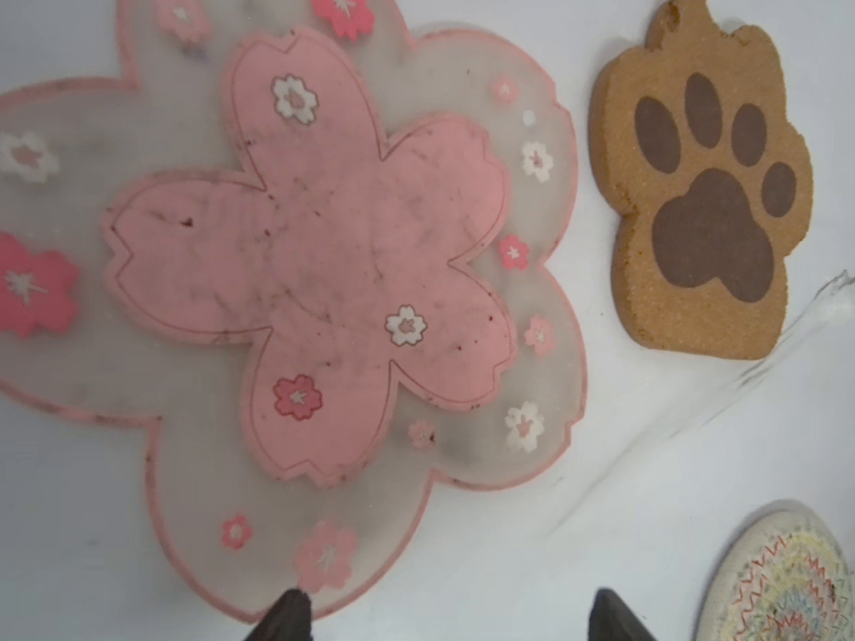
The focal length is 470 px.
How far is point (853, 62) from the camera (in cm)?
22.4
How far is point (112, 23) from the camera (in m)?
0.095
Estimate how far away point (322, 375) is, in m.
0.114
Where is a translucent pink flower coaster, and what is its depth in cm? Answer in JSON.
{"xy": [234, 247], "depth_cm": 10.5}
